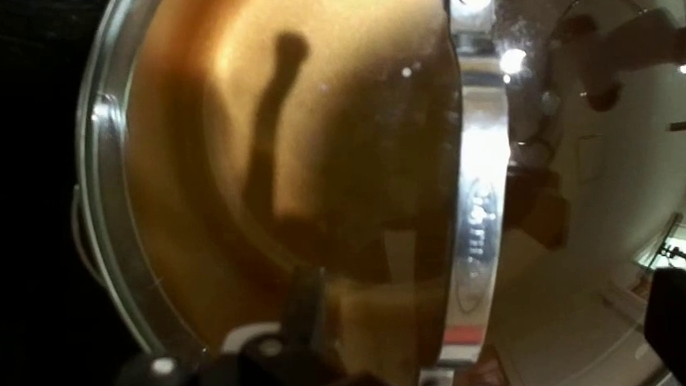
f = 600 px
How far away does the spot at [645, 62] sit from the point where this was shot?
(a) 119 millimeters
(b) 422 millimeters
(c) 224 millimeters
(c)
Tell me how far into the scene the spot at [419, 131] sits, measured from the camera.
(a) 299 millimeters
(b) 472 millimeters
(a)
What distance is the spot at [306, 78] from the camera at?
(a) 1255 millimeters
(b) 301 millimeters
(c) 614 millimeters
(b)
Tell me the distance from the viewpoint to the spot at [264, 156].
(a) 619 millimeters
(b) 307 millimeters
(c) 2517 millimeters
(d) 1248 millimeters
(b)
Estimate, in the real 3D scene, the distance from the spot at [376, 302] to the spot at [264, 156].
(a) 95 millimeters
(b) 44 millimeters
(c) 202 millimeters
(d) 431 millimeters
(a)
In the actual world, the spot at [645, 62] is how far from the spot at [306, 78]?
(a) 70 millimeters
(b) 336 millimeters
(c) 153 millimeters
(c)
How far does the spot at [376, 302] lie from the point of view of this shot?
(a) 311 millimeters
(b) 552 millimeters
(a)
